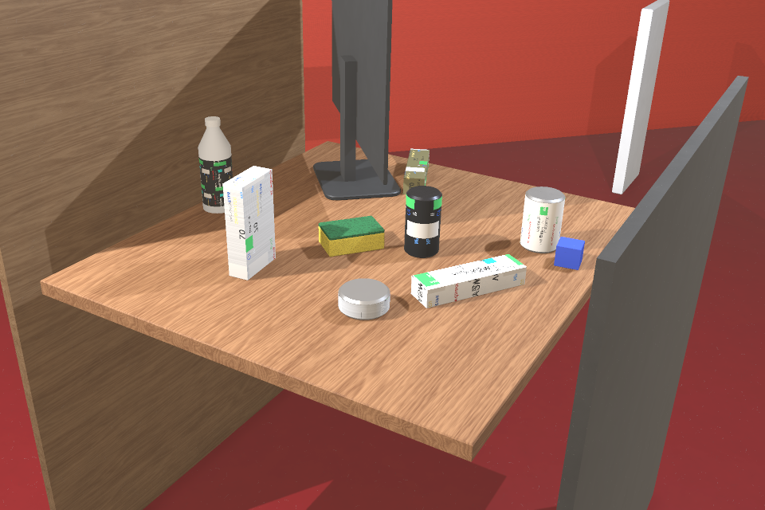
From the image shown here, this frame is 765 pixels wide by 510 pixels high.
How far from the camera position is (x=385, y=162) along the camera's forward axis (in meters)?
1.529

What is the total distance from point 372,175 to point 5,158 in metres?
0.784

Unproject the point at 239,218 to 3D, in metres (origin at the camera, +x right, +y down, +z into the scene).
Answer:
(-0.242, -0.061, 1.362)

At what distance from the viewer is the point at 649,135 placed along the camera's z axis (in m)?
4.597

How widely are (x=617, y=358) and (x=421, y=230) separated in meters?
0.555

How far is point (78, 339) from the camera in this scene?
161.4 centimetres

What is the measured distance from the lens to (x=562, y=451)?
2.151 meters

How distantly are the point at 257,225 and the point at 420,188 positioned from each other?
30.8 cm

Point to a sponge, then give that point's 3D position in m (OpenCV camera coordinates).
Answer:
[351,236], at (-0.058, -0.035, 1.495)

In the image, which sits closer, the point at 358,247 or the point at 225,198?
the point at 225,198

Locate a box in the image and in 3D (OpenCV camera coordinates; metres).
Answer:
(416, 169), at (0.076, -0.192, 1.807)

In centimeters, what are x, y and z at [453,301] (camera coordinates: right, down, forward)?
(12.1, 7.9, 136.2)

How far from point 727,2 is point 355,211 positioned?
365.6 centimetres

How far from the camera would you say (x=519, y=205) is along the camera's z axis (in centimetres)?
173.7

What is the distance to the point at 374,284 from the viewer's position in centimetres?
133.6

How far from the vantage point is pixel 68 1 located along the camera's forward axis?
1399 mm

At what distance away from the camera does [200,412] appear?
6.675 ft

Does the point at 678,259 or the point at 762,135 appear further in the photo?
the point at 762,135

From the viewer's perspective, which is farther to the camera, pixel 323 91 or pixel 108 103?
pixel 323 91
